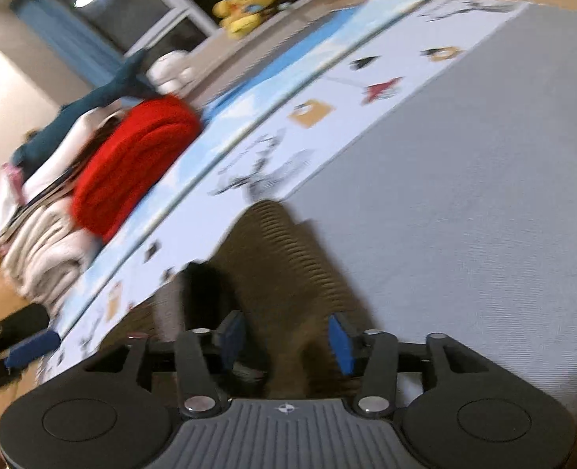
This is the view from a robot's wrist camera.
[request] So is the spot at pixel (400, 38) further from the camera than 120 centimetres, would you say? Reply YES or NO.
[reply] NO
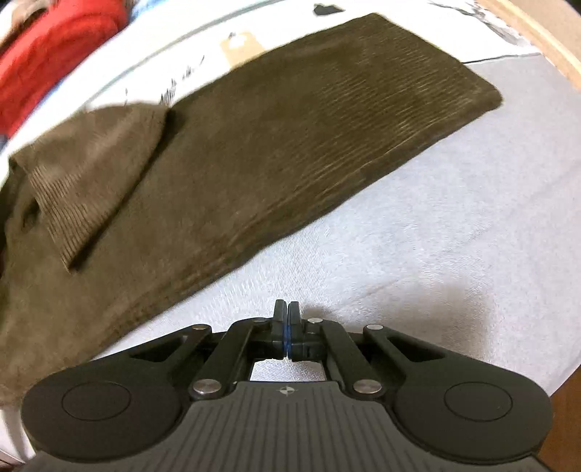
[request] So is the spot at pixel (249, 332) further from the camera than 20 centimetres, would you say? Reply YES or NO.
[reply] NO
